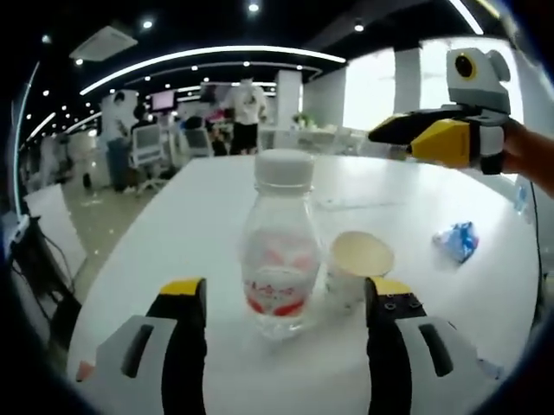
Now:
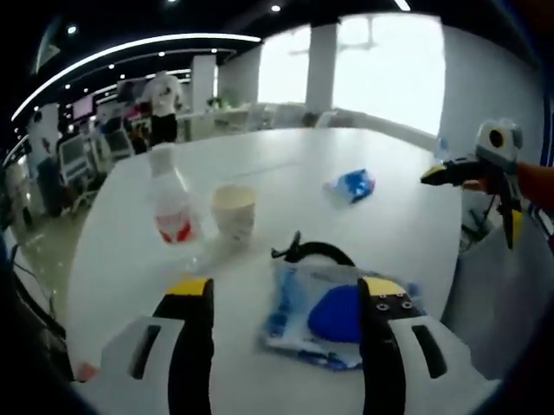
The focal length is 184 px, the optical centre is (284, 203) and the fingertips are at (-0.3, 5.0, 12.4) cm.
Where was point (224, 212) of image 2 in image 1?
[346, 273]
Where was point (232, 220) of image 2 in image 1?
[354, 286]
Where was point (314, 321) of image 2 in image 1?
out of view
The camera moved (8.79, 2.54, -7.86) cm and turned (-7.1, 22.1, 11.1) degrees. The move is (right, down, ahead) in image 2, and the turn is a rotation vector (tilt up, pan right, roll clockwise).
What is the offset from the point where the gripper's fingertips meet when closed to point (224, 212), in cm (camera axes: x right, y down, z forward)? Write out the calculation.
Same point in image 1: (346, 273)
Lens distortion: too large to triangulate
Depth: about 23.9 cm
Right of the camera: about -8.1 cm
Down from the camera: about 1.2 cm
From the fingertips = (right, down, depth) - fingertips = (-8.1, 1.2, 23.9) - (-0.3, 5.0, 12.4) = (-7.8, -3.8, 11.5) cm
Between the fingers? no
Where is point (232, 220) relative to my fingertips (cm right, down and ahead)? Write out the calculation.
Same point in image 1: (354, 286)
Lens distortion: too large to triangulate
Depth: about 25.1 cm
Right of the camera: about -7.3 cm
Down from the camera: about 2.5 cm
From the fingertips = (right, down, depth) - fingertips = (-7.3, 2.5, 25.1) - (-0.3, 5.0, 12.4) = (-7.0, -2.5, 12.7) cm
Between the fingers? no
